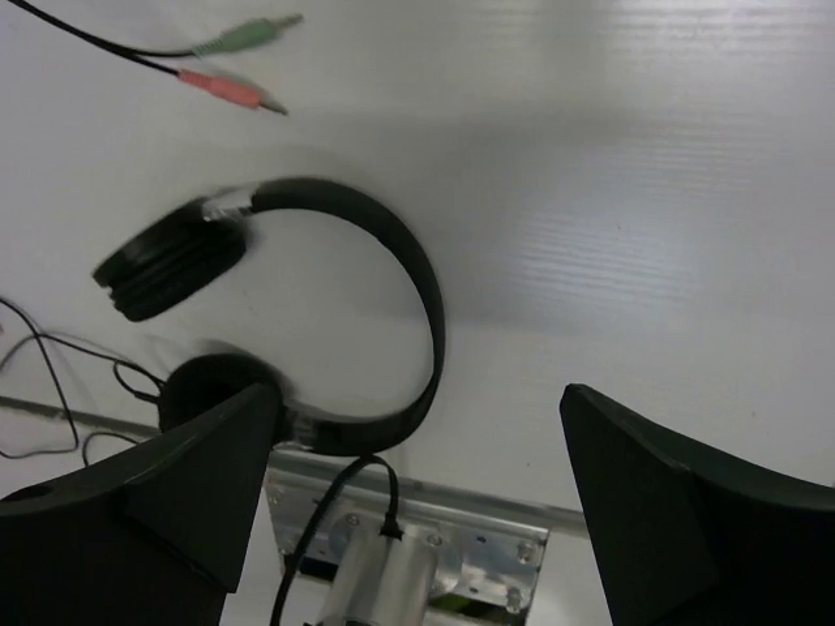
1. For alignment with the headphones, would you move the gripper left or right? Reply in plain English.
To reach the headphones, the hand has to go left.
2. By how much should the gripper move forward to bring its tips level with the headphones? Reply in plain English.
The forward distance from the fingertips along the approach axis to the headphones is 10.1 centimeters.
